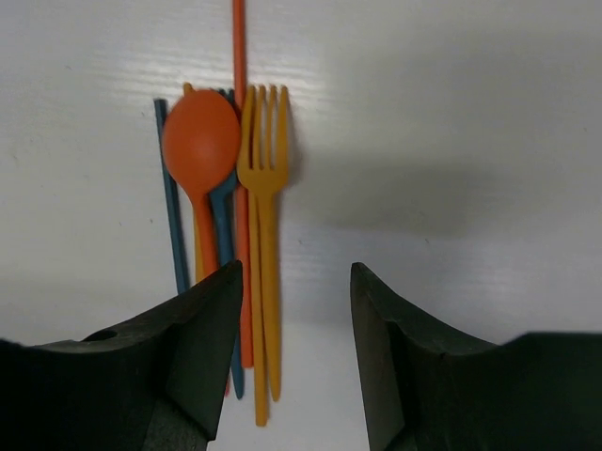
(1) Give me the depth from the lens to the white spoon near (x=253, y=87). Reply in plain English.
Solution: I don't see the white spoon anywhere in the frame.
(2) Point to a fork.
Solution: (x=263, y=160)
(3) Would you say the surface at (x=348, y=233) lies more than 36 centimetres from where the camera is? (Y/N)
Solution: N
